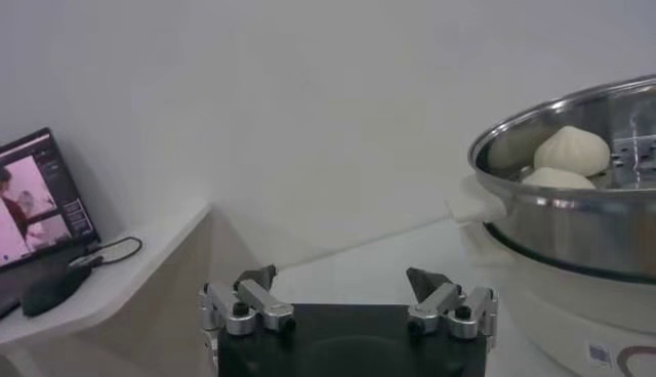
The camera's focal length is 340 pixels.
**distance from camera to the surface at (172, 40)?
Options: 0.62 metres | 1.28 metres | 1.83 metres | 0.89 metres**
0.62 metres

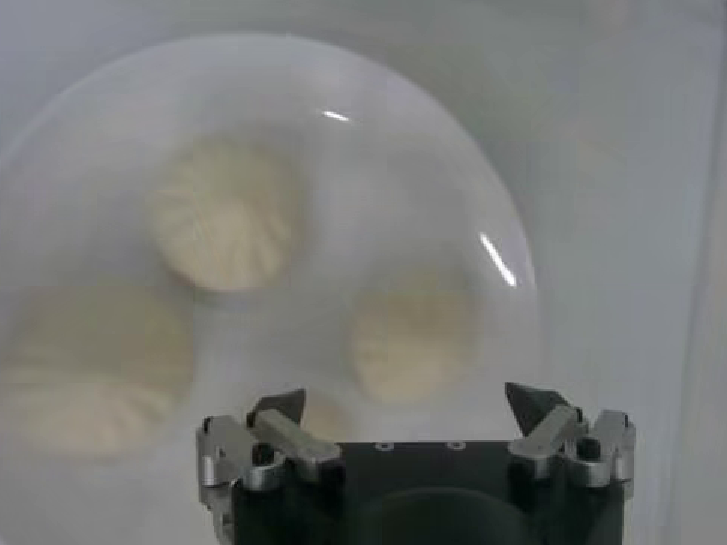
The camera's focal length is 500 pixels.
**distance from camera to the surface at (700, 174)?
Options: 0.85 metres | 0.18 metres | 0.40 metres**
0.40 metres

